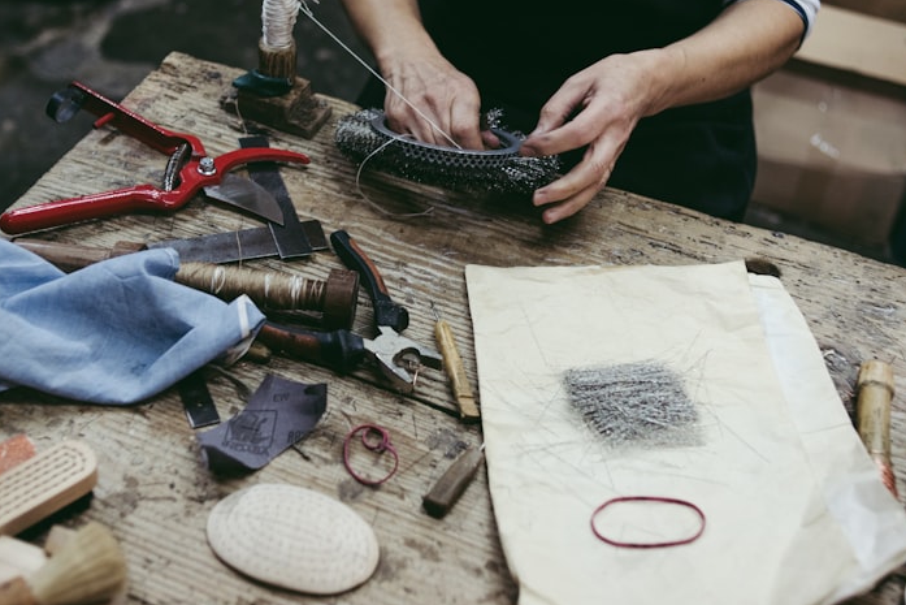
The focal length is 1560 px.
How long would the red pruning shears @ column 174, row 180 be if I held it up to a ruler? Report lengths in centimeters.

24.0 cm

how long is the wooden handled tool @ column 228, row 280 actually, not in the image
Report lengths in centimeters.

24.7 cm

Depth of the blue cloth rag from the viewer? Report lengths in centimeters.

107.3 cm

